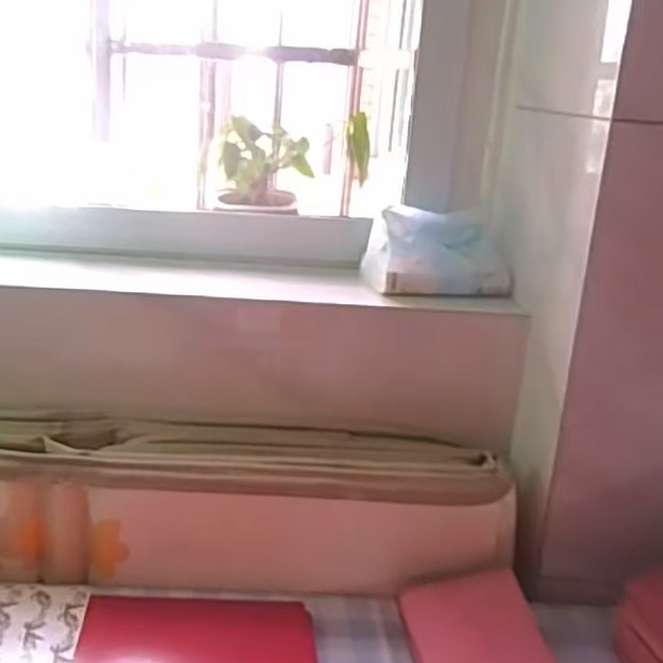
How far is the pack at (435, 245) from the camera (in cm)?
74.7
